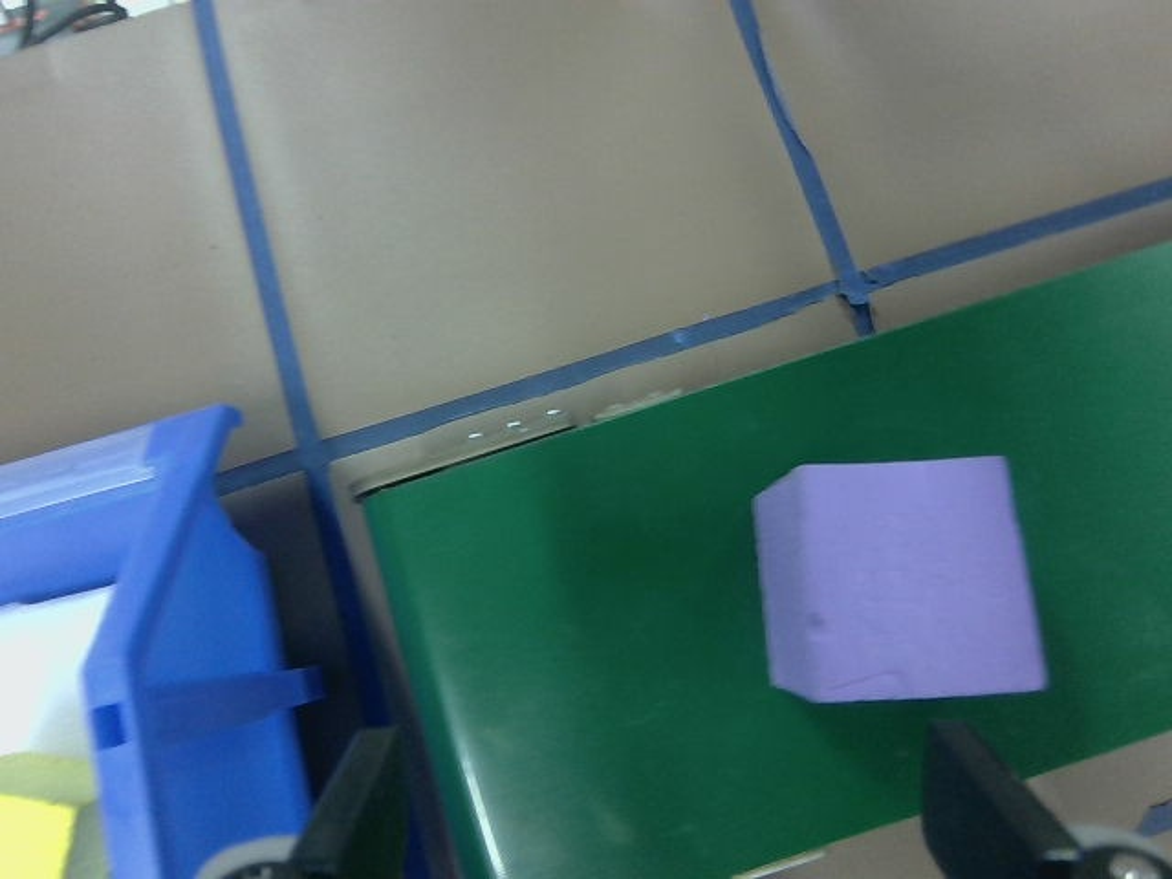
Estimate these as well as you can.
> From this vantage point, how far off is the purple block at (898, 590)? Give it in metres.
0.24 m
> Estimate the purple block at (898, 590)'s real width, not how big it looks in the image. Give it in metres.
0.08 m
